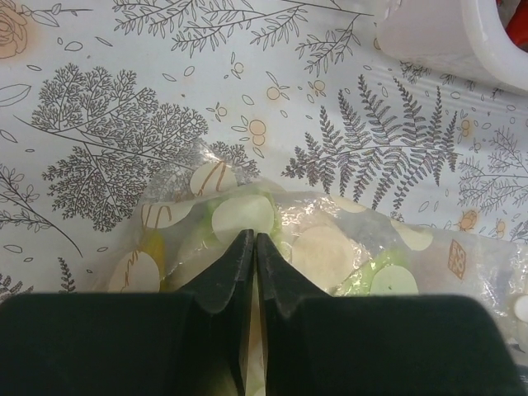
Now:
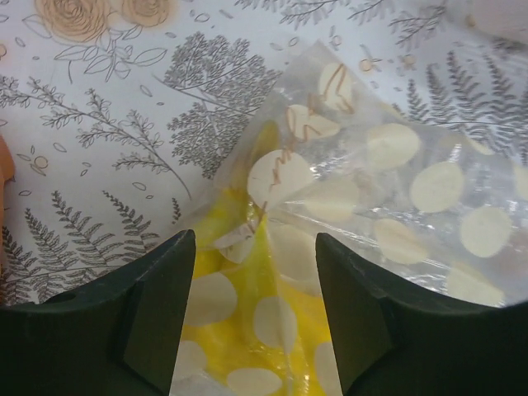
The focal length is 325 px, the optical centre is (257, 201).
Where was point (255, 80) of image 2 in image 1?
[147, 116]
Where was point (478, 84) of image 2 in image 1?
[389, 108]
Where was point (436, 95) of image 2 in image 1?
[349, 121]
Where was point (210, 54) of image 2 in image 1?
[89, 89]
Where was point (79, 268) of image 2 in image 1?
out of view
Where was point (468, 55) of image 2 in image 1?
[377, 79]
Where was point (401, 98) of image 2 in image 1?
[313, 126]
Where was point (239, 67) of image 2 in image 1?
[126, 102]
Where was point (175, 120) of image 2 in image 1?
[51, 168]
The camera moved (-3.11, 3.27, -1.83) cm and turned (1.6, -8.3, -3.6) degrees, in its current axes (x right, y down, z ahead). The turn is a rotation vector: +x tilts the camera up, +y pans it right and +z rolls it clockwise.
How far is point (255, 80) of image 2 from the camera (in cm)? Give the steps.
Same point in image 1: (147, 116)
Lens distortion: small
Without the rotation = (147, 116) rotated by (-1.6, 8.3, 3.6) degrees = (203, 123)
Disparity in x = 203 - 255 = -52 px
Pixels from centre = 203 - 257 = -54 px
Depth = (focal length · move right - pixels from centre · move ahead) / disparity = (325 · (-3.11) - (-54) · (-1.83)) / (-52) = (-1010.75 - 98.82) / (-52) = -1109.57 / (-52) = 21.3 cm
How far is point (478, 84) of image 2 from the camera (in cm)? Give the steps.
Same point in image 1: (389, 108)
Lens distortion: small
Without the rotation = (389, 108) rotated by (-1.6, 8.3, 3.6) degrees = (452, 122)
Disparity in y = 122 - 84 = 38 px
Pixels from centre = 122 - 201 = -79 px
Depth = (focal length · move down - pixels from centre · move ahead) / disparity = (325 · 3.27 - (-79) · (-1.83)) / 38 = (1062.75 - 144.57) / 38 = 918.18 / 38 = 24.2 cm
